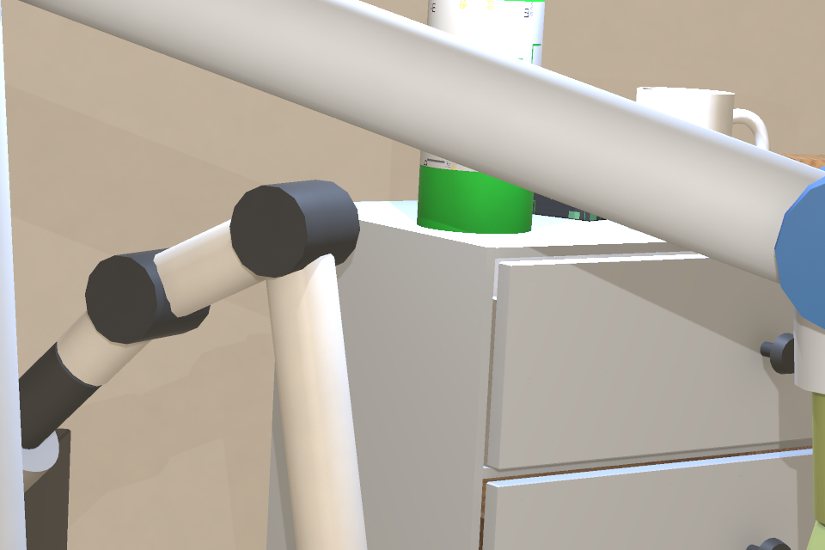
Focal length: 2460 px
Which is the more distant of the surface at x=628, y=218 and the surface at x=432, y=531? Format: JSON
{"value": "surface at x=432, y=531"}
Give the depth of the surface at x=377, y=195 relative to the camera. Give it in centimeters. Format: JSON
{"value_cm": 456}
What distance separates the surface at x=203, y=265 from the camera (centimeters)? Format: JSON
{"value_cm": 153}
